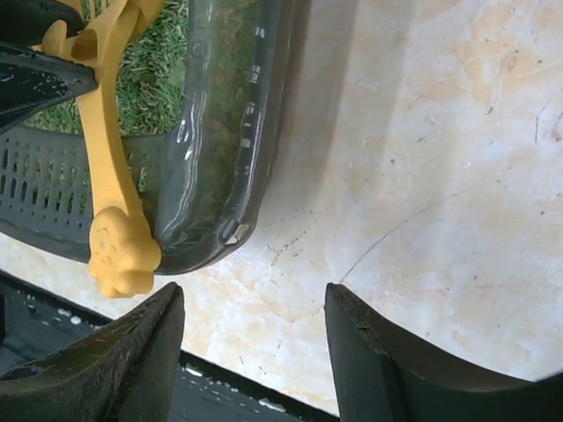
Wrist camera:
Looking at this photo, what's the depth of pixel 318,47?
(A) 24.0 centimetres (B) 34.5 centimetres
A
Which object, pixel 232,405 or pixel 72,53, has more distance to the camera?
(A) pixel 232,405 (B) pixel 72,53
A
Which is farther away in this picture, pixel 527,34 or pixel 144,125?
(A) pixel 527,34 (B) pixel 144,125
B
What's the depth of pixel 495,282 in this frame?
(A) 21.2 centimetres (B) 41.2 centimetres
A
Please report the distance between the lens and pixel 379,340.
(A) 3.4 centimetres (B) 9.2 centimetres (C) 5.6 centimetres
B
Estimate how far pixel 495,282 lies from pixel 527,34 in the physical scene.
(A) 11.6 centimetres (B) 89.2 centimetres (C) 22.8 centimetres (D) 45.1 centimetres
A
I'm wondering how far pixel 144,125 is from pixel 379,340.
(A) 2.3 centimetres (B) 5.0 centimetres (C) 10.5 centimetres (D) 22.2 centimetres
D
